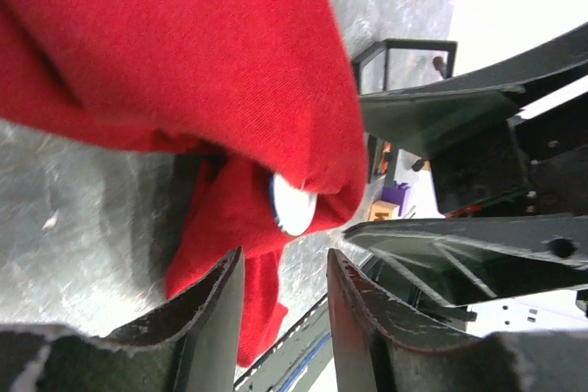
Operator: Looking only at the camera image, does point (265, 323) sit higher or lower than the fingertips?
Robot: lower
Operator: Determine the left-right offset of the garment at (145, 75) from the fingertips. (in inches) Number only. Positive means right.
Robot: -1.3
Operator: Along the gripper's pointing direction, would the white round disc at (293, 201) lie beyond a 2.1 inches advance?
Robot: no
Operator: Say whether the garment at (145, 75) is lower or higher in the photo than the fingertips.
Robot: higher
